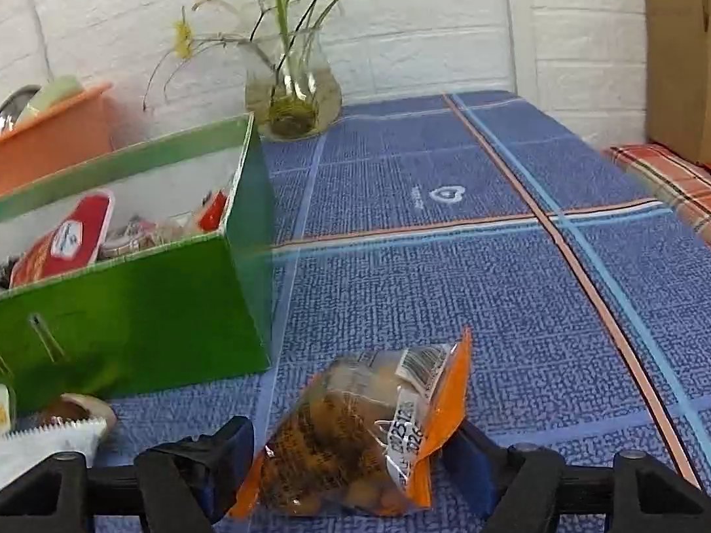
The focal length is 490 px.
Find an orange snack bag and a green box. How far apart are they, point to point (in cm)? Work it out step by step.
Orange snack bag: pixel (357, 442), depth ≈ 11.9 cm
Green box: pixel (182, 312), depth ≈ 18.7 cm
Difference across the image ≈ 7.5 cm
Depth difference = 18.7 - 11.9 = 6.8 cm
Straight-line distance = sqrt(difference across the image^2 + depth difference^2) = sqrt(7.5^2 + 6.8^2) = 10.1 cm
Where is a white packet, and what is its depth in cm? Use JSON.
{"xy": [4, 457], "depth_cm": 16.0}
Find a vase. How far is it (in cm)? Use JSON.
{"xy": [291, 91], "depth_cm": 49.1}
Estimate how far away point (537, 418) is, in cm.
16.5
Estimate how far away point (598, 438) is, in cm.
15.2
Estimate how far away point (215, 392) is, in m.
0.20
